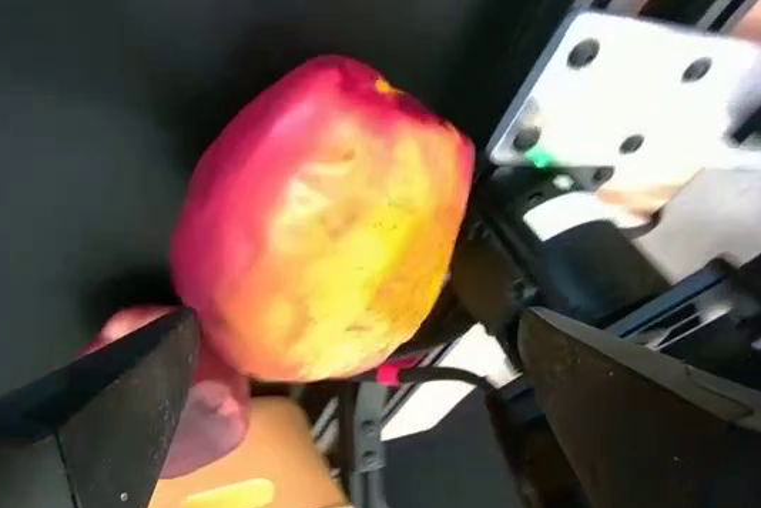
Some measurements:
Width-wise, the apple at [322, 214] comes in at 78 mm.
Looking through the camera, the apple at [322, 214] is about 107 mm away.
